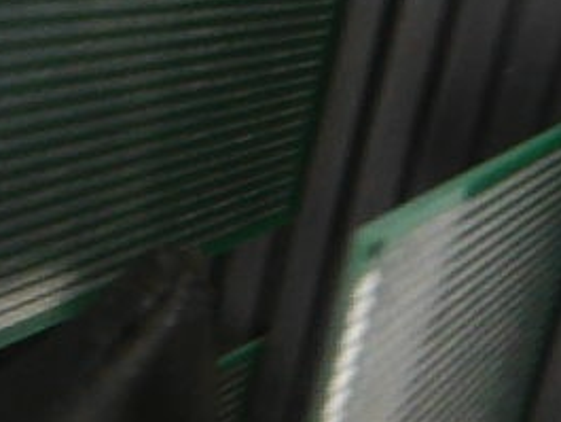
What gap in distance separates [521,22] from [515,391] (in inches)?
2.35

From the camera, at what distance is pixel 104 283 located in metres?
0.147

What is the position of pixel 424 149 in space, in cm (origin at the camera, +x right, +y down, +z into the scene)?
(2.4, -1.0, 17.0)

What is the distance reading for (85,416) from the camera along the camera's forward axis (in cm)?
9.3

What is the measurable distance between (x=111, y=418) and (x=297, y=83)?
82 mm

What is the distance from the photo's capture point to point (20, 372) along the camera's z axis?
99mm

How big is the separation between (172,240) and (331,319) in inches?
1.54

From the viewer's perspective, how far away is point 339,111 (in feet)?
0.565

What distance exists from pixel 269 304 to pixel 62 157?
0.213 ft

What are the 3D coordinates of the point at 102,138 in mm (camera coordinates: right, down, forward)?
(-22, -9, 135)

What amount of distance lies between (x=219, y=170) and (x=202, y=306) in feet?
0.142

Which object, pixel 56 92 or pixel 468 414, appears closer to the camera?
pixel 56 92

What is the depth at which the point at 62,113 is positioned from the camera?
0.420 feet

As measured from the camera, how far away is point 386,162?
172mm

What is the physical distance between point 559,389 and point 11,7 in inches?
4.27

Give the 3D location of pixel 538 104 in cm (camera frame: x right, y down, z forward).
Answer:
(4.1, -1.7, 16.2)

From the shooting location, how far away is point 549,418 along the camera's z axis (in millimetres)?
176

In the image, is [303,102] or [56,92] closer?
[56,92]

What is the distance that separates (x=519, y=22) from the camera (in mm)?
159

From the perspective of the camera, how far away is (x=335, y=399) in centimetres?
10.9

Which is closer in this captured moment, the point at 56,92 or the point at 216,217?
the point at 56,92
